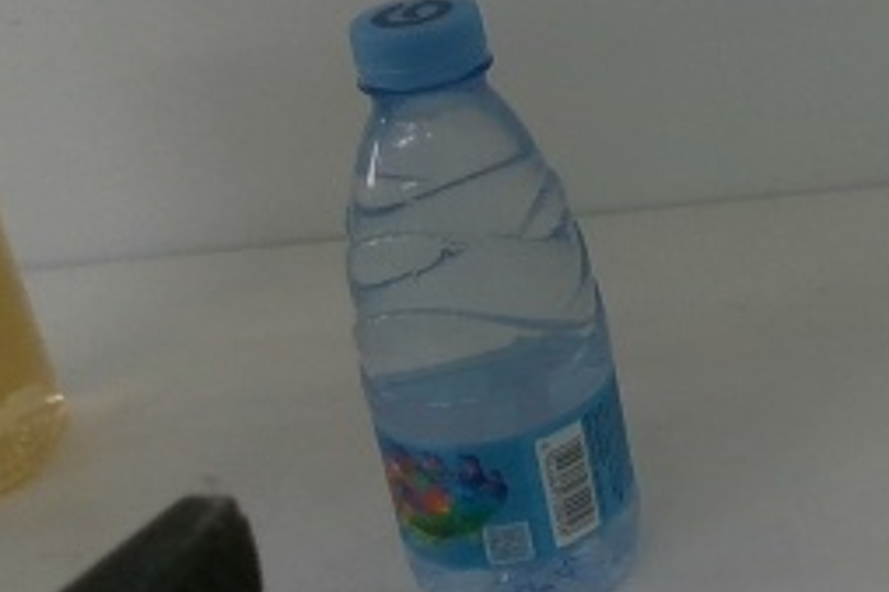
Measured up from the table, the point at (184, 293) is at 0.0 inches.
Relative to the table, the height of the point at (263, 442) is 0.0 inches.
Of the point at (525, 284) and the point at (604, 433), the point at (525, 284) is higher.
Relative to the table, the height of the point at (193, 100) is 2.2 inches.
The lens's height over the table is 10.6 inches.
